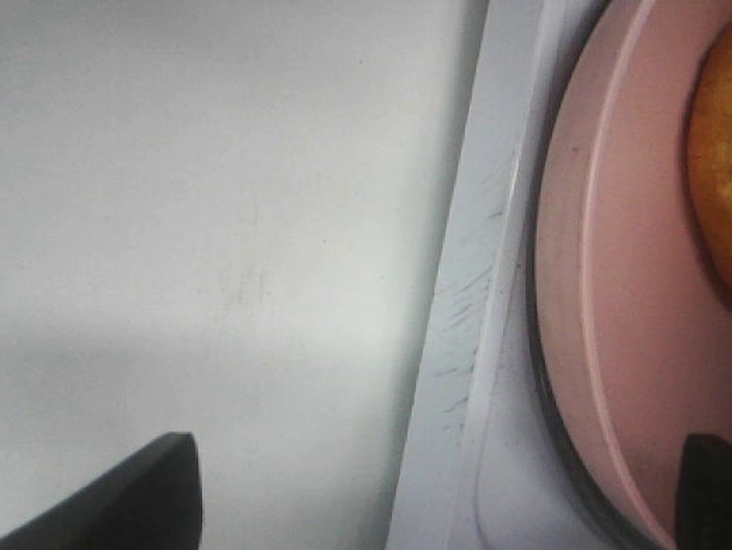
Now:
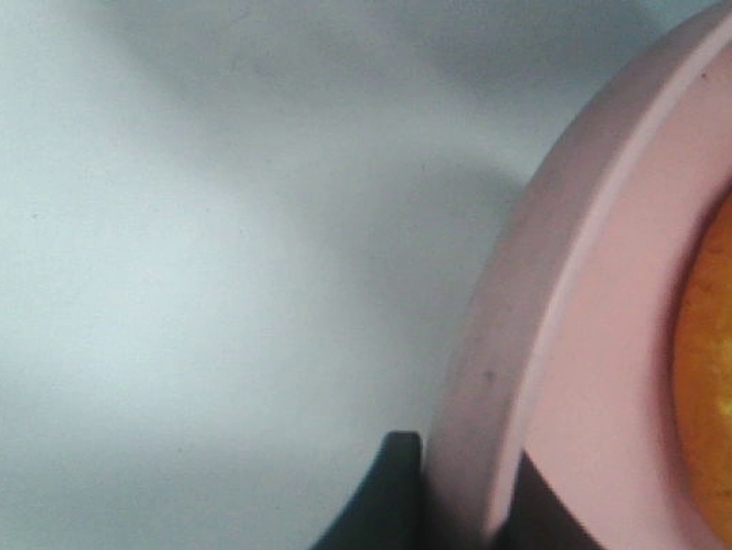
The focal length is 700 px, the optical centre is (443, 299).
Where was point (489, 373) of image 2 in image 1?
moved
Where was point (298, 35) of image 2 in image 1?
out of view
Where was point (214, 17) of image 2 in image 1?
out of view
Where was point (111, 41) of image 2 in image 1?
out of view
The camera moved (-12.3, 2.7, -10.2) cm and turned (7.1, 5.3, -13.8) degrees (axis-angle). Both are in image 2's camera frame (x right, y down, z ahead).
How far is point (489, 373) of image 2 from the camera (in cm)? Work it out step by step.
Same point in image 1: it moved, so can't triangulate
Depth ≈ 8.6 cm
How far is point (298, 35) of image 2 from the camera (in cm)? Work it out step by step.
Same point in image 1: out of view, so can't triangulate
Depth ≈ 20.8 cm
